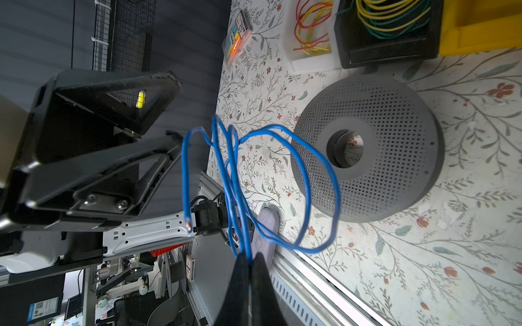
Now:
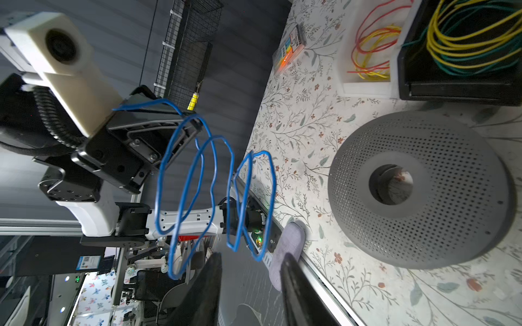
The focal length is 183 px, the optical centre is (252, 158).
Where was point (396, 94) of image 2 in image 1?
[338, 64]
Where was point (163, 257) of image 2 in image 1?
[140, 279]
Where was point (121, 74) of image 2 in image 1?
[43, 79]
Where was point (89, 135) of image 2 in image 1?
moved
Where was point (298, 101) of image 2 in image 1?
[253, 87]
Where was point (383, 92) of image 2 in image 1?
[327, 64]
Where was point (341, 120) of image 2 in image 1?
[295, 98]
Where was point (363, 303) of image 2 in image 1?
[339, 265]
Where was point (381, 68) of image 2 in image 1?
[323, 41]
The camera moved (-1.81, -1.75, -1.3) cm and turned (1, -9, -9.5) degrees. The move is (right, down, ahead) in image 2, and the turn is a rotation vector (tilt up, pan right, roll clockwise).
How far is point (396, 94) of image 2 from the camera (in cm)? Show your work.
Same point in image 1: (338, 64)
Lens distortion: small, but non-square pixels can throw off triangulation
Estimated depth ~ 29.9 cm
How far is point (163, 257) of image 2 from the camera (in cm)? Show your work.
Same point in image 1: (140, 279)
Lens distortion: small, but non-square pixels can throw off triangulation
Estimated depth ~ 128.7 cm
